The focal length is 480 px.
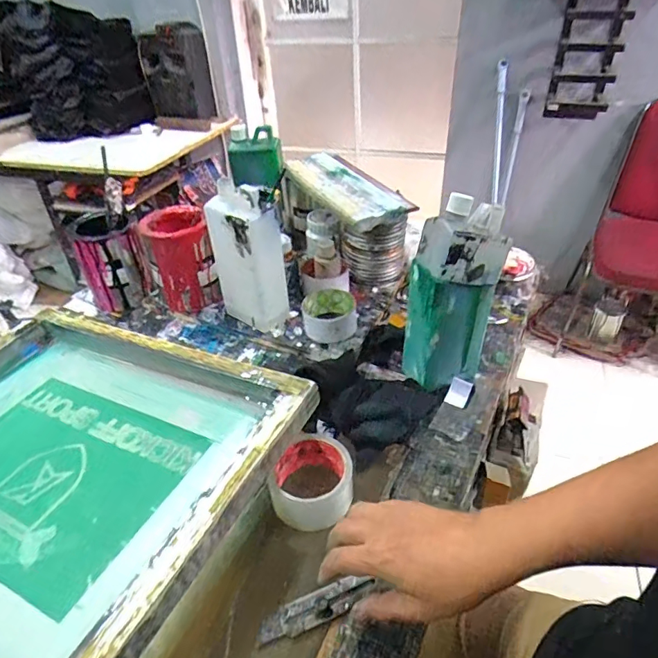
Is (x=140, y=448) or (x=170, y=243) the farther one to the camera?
(x=170, y=243)

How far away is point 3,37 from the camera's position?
6.102 feet

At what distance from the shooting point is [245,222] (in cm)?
63.5

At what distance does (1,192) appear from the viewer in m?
2.113

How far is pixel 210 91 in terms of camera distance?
2115 mm

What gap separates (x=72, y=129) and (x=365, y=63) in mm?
1266

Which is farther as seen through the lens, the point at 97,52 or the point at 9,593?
the point at 97,52

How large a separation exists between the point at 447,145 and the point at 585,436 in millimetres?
1355

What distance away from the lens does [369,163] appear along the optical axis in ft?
8.052

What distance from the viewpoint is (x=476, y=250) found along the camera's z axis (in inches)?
21.08

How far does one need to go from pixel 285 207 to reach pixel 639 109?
70.27 inches

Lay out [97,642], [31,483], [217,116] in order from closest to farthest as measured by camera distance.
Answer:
[97,642] < [31,483] < [217,116]

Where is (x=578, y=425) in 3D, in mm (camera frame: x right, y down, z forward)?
(985, 381, 1875)

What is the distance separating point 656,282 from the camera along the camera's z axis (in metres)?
1.715

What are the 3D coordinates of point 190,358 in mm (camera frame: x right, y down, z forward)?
(-184, 39, 631)

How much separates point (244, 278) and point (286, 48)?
6.460 ft

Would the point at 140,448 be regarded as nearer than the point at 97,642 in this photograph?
No

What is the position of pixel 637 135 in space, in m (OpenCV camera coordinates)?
(1.321, -0.829, 2.035)

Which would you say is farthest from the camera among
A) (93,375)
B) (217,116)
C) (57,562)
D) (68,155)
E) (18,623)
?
(217,116)

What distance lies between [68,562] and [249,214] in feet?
1.458

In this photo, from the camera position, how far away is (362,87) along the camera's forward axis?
6.884ft

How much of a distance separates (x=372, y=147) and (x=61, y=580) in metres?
2.273

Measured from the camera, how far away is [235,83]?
2.130m
